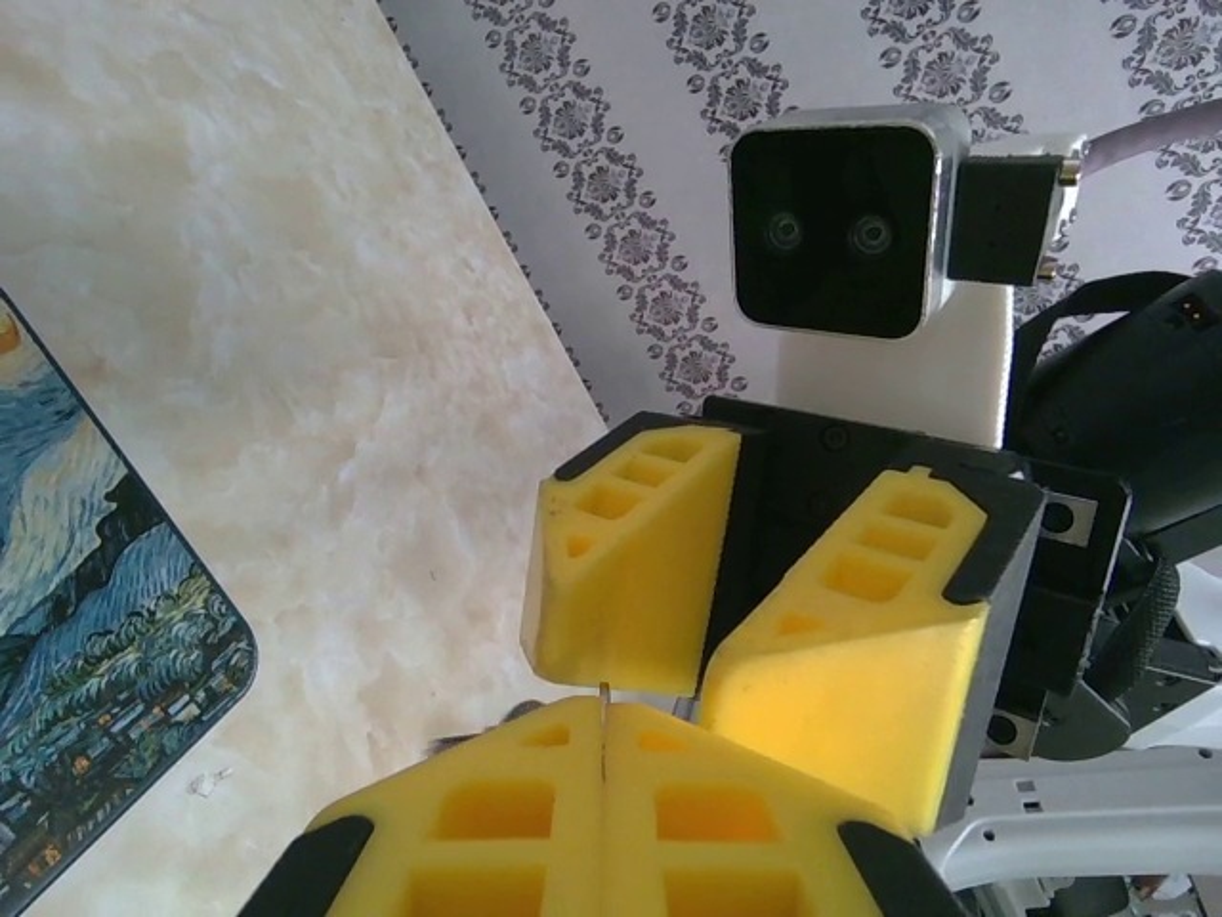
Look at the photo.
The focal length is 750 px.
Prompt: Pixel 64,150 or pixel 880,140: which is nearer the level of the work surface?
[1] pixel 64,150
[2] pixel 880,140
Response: [1] pixel 64,150

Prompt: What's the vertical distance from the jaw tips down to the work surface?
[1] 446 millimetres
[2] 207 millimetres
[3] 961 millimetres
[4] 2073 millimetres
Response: [2] 207 millimetres

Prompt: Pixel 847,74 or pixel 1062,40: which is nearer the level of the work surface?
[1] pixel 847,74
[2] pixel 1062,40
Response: [1] pixel 847,74

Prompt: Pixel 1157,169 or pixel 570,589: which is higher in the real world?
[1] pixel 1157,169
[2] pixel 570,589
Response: [1] pixel 1157,169

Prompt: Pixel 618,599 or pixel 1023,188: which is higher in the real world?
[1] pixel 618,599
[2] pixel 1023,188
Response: [2] pixel 1023,188

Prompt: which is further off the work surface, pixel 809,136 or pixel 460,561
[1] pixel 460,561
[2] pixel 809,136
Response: [2] pixel 809,136

